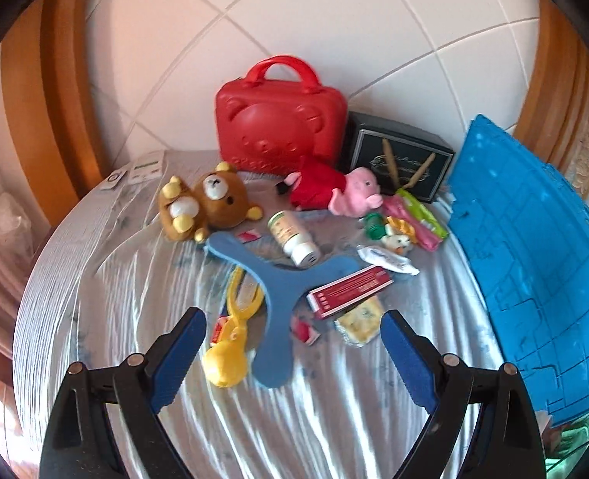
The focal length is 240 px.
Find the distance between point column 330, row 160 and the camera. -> approx. 50.1 centimetres
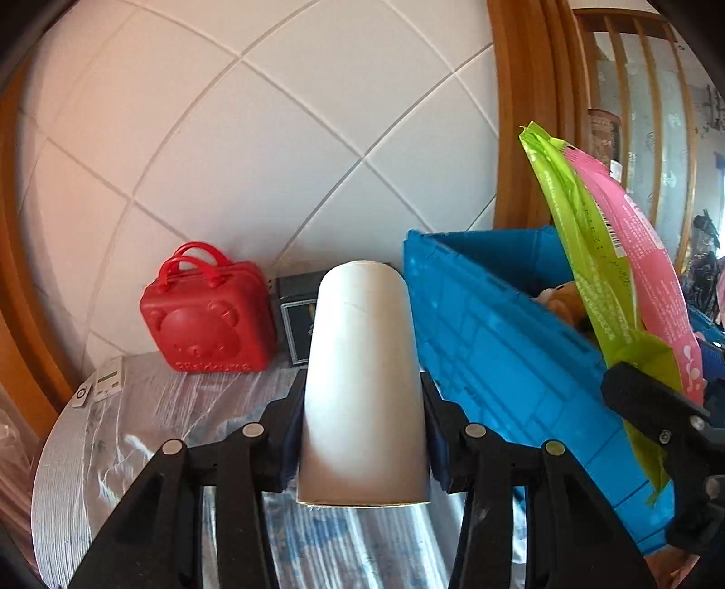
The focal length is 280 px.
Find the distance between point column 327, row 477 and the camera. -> approx. 7.2 centimetres
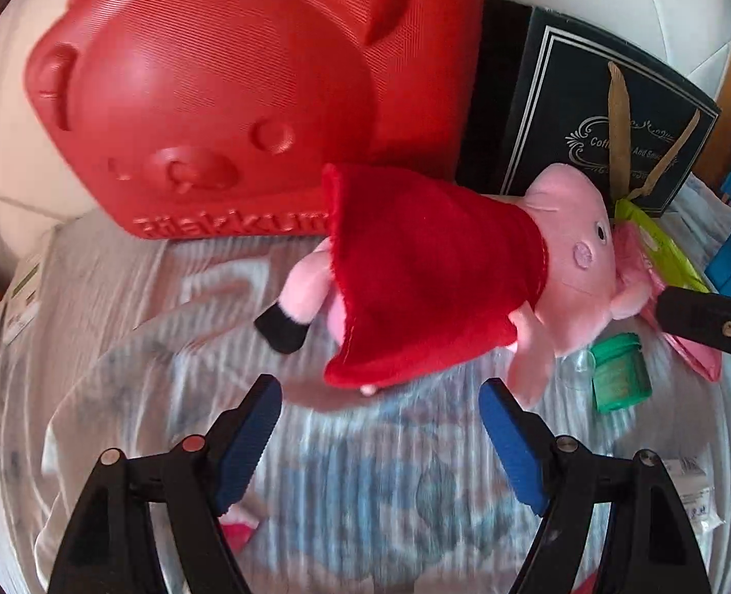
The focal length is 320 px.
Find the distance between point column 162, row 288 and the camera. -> approx. 22.0 centimetres
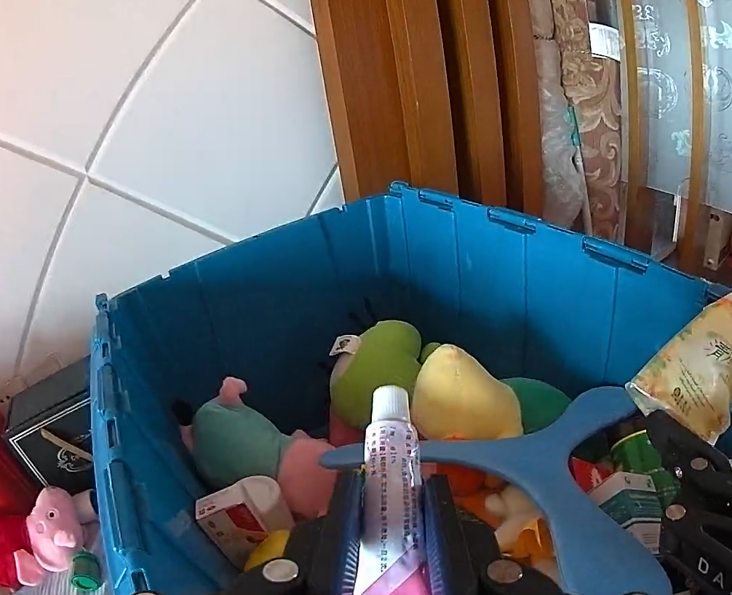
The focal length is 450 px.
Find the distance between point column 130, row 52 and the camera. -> approx. 58.1 centimetres
